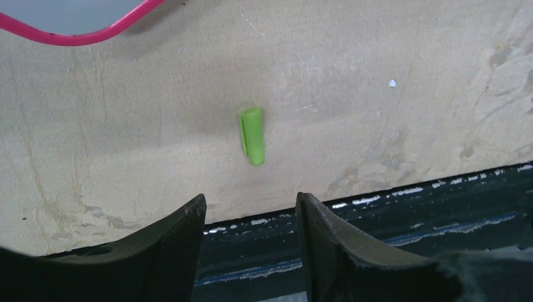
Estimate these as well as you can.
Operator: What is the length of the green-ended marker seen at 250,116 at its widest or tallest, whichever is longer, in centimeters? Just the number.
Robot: 4.1
